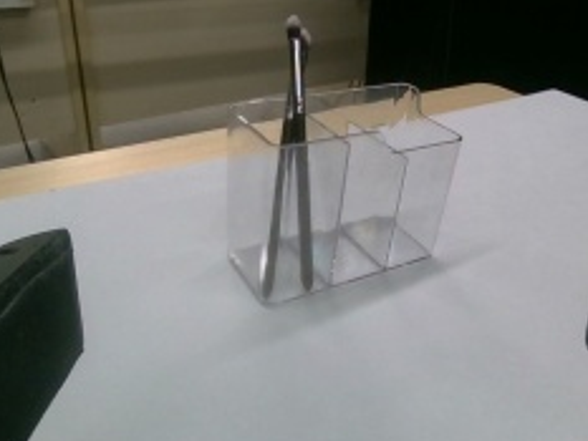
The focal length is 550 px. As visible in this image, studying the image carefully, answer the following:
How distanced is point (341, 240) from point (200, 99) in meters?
1.46

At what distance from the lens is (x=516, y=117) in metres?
0.60

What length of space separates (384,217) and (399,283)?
0.153ft

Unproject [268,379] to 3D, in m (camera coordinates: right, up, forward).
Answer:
(-0.013, -0.077, 0.268)

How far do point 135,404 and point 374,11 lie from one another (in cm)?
135.5

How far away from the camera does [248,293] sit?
0.32 m

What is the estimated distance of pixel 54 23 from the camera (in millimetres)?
1322

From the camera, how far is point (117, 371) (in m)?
0.27

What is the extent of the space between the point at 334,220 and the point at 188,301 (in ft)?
0.31

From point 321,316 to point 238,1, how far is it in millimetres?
1470

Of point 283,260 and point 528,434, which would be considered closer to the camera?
point 528,434

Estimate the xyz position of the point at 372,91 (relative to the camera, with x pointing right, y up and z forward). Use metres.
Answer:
(0.049, 0.081, 0.345)

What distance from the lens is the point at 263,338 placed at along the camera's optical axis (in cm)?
29.0

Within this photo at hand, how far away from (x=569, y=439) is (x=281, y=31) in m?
1.65

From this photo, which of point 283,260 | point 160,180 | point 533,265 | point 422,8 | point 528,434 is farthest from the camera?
point 422,8

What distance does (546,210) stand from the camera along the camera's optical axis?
428 millimetres

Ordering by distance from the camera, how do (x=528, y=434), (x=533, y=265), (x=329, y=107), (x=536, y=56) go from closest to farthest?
(x=528, y=434)
(x=329, y=107)
(x=533, y=265)
(x=536, y=56)

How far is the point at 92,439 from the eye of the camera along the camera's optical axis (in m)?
0.23

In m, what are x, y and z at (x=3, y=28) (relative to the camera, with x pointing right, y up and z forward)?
(-0.683, 0.451, 1.256)

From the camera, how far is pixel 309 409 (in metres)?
0.25

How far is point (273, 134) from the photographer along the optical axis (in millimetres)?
313

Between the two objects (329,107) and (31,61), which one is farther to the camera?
(31,61)
